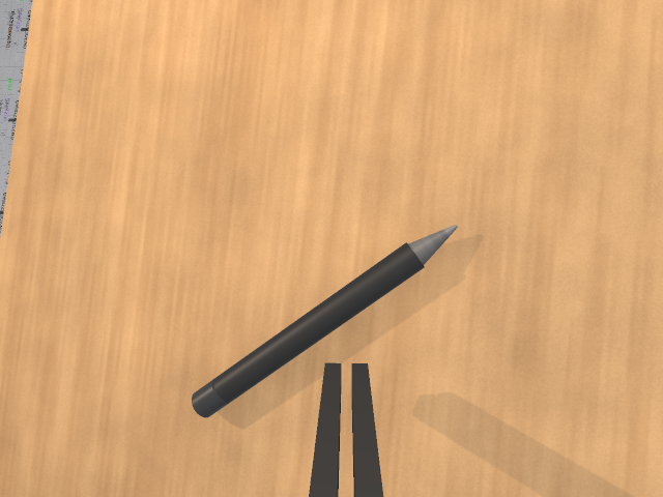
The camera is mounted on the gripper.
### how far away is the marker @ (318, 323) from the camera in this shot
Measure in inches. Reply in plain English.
The marker @ (318, 323) appears at a camera distance of 6.6 in.

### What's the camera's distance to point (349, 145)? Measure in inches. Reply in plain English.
From where the picture was taken, point (349, 145) is about 7.2 in away.

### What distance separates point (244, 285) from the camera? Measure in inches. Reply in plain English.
The z-distance from the camera to point (244, 285) is 7.4 in.

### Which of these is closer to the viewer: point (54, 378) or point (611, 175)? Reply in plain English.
Between point (54, 378) and point (611, 175), the one that comes first in depth is point (611, 175).

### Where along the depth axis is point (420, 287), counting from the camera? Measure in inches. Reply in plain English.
Along the camera's viewing axis, point (420, 287) is 6.8 in out.

